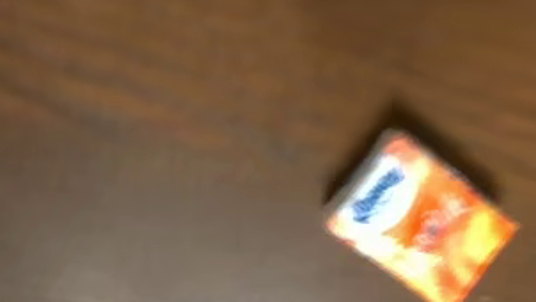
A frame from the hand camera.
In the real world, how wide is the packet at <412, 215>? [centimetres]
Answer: 7.3
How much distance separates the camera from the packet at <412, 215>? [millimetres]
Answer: 257
